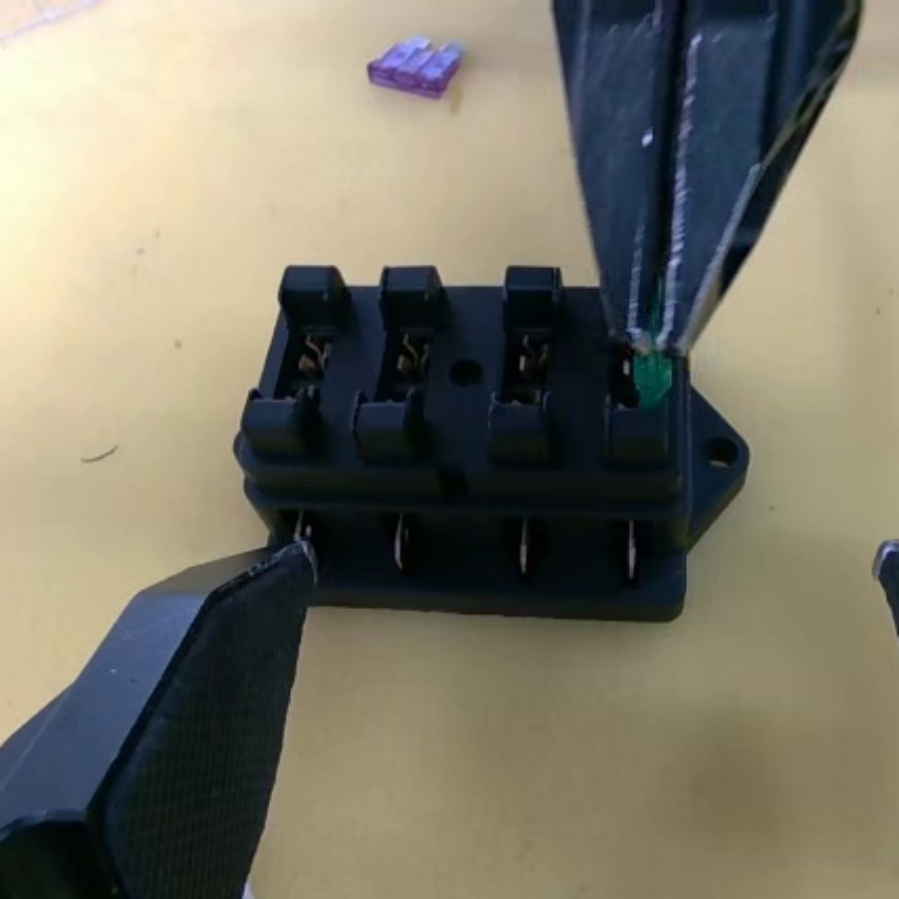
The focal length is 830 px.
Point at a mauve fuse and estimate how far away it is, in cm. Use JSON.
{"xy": [417, 66], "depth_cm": 19.3}
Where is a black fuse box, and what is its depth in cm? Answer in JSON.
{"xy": [474, 453], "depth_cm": 11.4}
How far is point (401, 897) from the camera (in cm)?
11.3
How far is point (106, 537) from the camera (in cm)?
14.3
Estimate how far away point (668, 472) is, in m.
0.108
